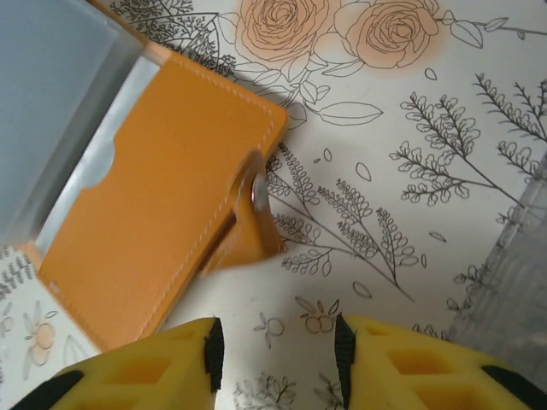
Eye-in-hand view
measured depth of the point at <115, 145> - 0.124 m
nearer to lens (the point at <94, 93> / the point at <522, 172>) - the point at <522, 172>
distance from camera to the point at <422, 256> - 0.097 m
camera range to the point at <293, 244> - 0.111 m
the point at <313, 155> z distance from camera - 0.113 m
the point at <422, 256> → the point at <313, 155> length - 0.047 m
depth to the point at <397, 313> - 0.097 m
